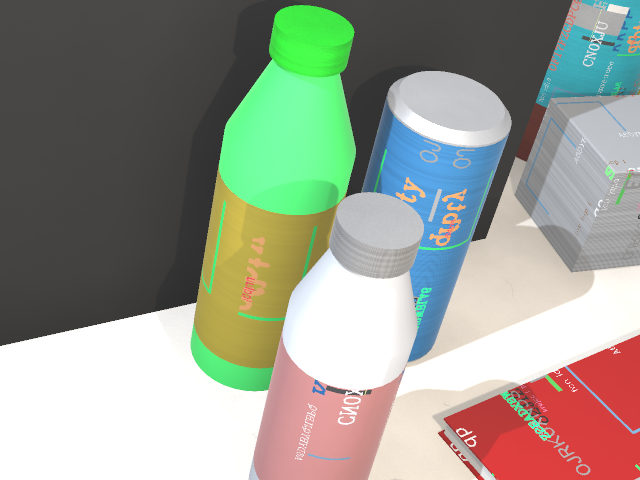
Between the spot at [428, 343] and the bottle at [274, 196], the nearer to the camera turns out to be the bottle at [274, 196].
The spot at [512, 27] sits 51.6 centimetres from the camera.
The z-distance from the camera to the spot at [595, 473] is 48.2 centimetres.
